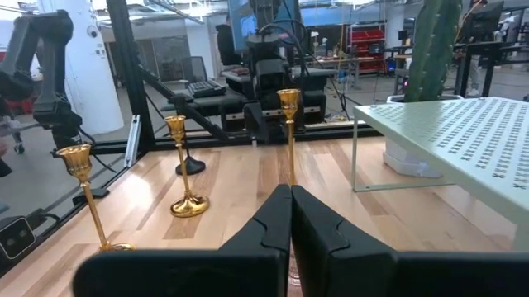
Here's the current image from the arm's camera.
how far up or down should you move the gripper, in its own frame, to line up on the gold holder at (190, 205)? down by 0.190 metres
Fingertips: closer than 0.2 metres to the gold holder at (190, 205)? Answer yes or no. no
